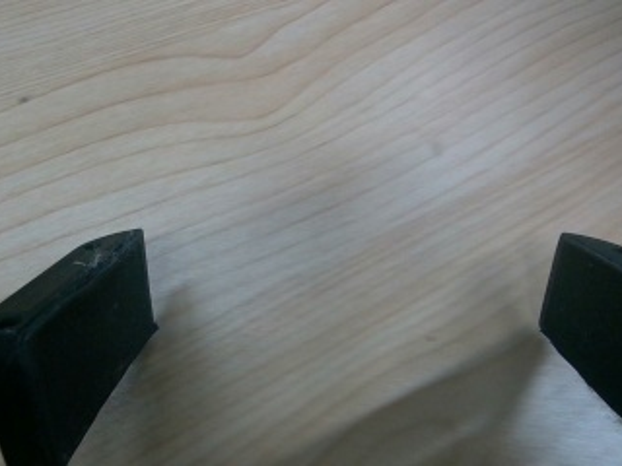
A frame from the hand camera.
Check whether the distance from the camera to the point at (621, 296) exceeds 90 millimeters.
no

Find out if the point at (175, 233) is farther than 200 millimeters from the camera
no

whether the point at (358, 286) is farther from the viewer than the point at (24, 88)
no

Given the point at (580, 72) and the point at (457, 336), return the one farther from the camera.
point at (580, 72)

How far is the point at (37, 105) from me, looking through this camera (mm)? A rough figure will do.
123

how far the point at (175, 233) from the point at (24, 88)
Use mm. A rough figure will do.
71

